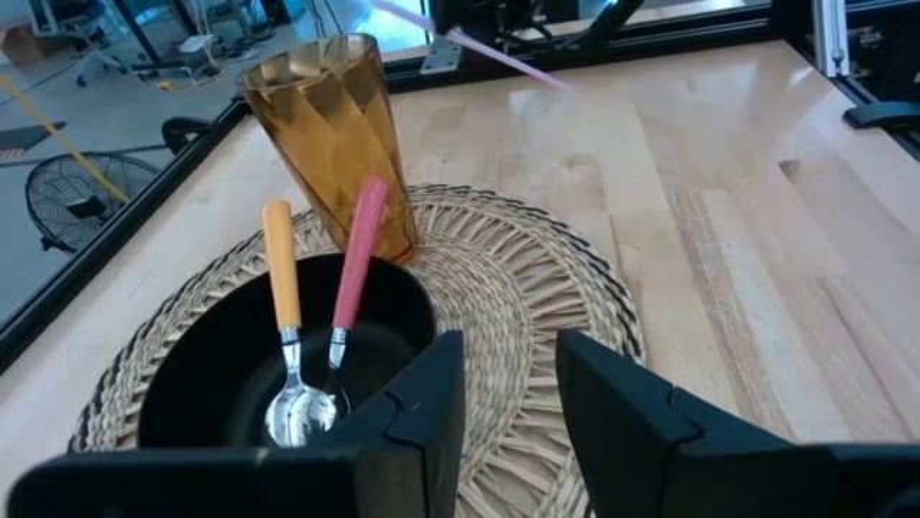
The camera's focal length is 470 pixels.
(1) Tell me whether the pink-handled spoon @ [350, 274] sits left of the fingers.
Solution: yes
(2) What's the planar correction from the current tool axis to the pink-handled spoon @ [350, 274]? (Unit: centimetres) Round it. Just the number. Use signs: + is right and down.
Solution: [-8, 5]
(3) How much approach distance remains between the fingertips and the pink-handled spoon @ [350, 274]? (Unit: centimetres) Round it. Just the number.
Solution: 17
